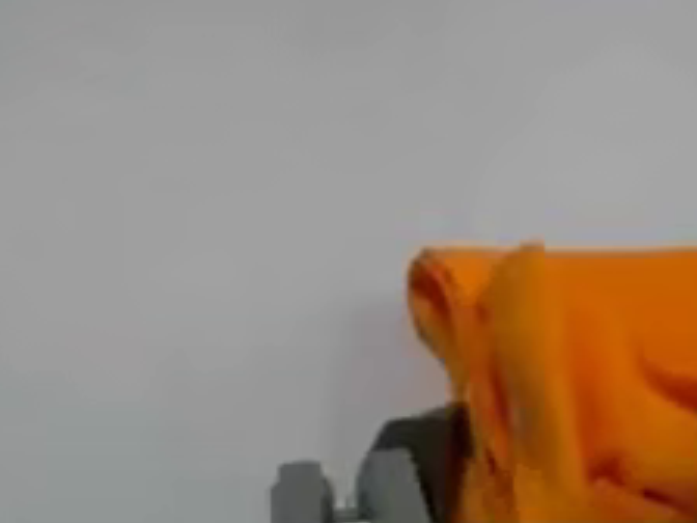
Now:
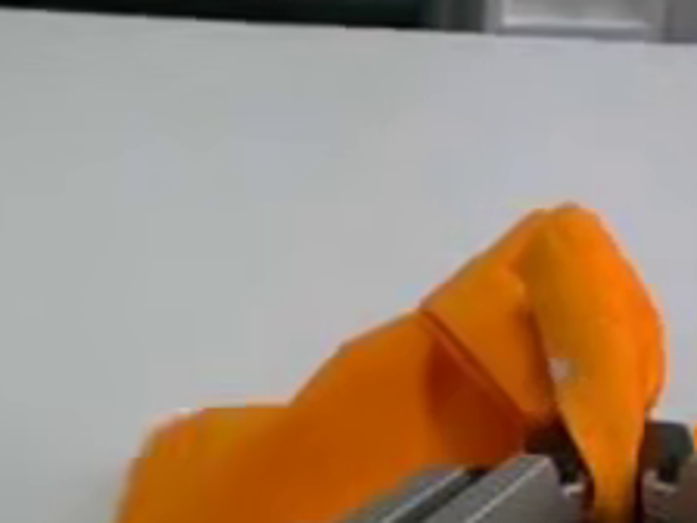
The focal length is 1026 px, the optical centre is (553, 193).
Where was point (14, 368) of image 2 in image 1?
[63, 109]
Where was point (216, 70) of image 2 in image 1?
out of view
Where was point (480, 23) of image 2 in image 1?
out of view
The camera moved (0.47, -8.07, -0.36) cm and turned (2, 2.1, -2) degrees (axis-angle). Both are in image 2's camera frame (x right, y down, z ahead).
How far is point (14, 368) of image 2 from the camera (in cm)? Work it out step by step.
Same point in image 1: (63, 109)
Lens distortion: small
With the camera's turn undone = (63, 109) rotated by (-2, -2.1, 2) degrees = (20, 126)
Parallax in y = 126 - 368 = -242 px
Pixels from centre = 126 - 193 = -67 px
Depth = (focal length × move down - pixels from centre × move ahead) / parallax = (1026 × (-8.07) - (-67) × (-0.36)) / (-242) = (-8279.82 - 24.12) / (-242) = -8303.94 / (-242) = 34.3 cm
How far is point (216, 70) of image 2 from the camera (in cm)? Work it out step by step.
Same point in image 1: out of view, so can't triangulate
Depth ≈ 55.6 cm
